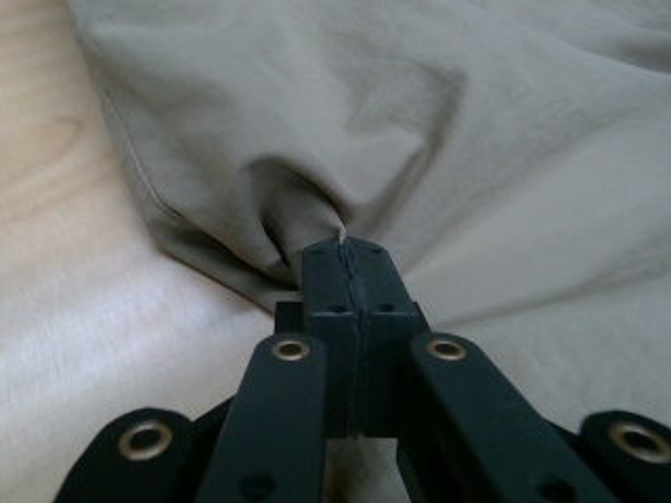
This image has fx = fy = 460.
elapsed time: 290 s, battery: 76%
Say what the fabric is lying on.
The fabric is lying on a light wooden surface.

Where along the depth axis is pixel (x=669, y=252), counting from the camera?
13.4 cm

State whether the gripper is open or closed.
The gripper is closed.

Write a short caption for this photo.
Black gripper pinching beige cloth

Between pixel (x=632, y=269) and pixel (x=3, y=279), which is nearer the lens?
Pixel (x=3, y=279)

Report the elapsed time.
290 s

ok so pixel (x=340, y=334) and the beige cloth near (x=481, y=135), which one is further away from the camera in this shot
The beige cloth near (x=481, y=135)

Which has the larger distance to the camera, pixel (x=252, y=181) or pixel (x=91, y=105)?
Pixel (x=91, y=105)

